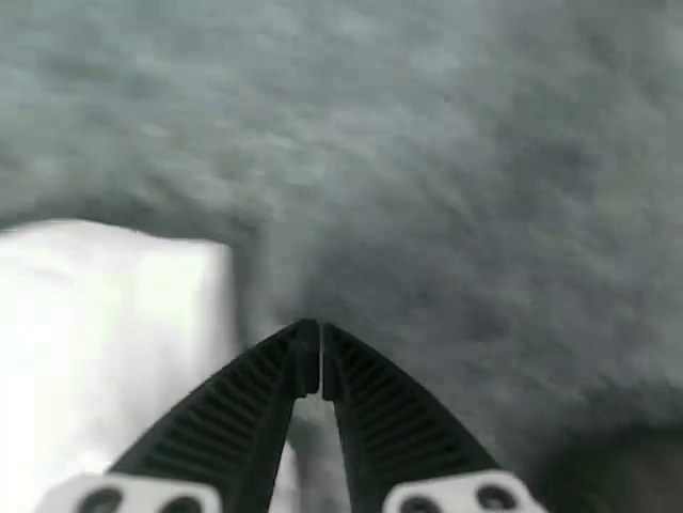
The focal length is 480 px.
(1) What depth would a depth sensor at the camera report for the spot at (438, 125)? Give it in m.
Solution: 0.118
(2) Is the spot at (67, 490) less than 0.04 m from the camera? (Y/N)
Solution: N
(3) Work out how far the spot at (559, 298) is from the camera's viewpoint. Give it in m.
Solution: 0.129
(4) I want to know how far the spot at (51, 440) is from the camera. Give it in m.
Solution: 0.124
